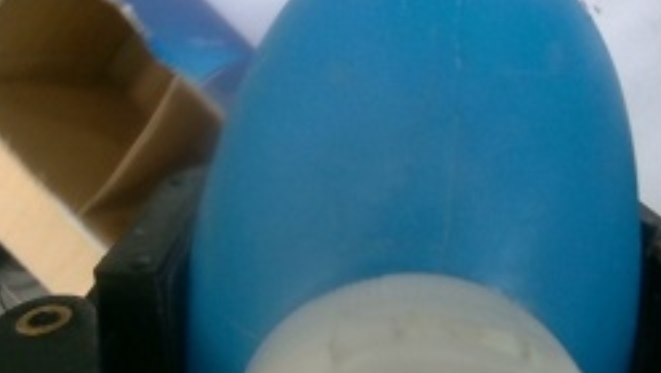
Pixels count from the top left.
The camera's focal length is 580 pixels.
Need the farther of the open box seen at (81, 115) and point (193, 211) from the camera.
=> the open box seen at (81, 115)
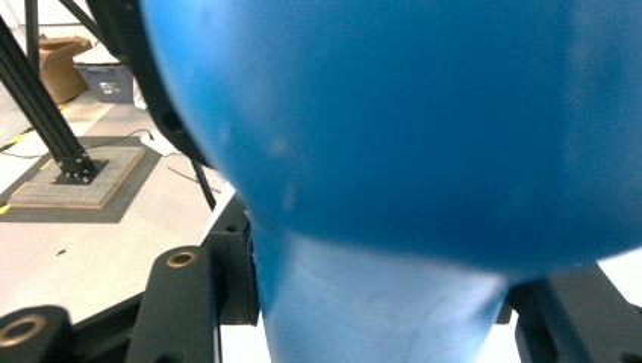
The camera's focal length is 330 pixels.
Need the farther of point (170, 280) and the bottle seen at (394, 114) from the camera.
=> point (170, 280)
